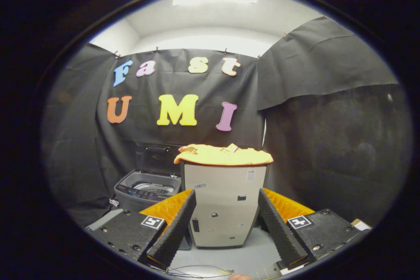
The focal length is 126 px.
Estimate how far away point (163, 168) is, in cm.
73.0
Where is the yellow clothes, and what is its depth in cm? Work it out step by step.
Location: (223, 155)
Edge pixels: (177, 155), (270, 155)
Apparent size = 270 - 177 = 93 px
True size: about 39.0 cm
Depth = focal length * true size / apparent size = 126 * 39.0 / 93 = 52.8 cm
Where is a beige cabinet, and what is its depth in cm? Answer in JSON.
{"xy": [225, 202], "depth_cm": 52.6}
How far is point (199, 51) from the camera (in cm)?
93.0
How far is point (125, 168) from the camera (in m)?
0.947
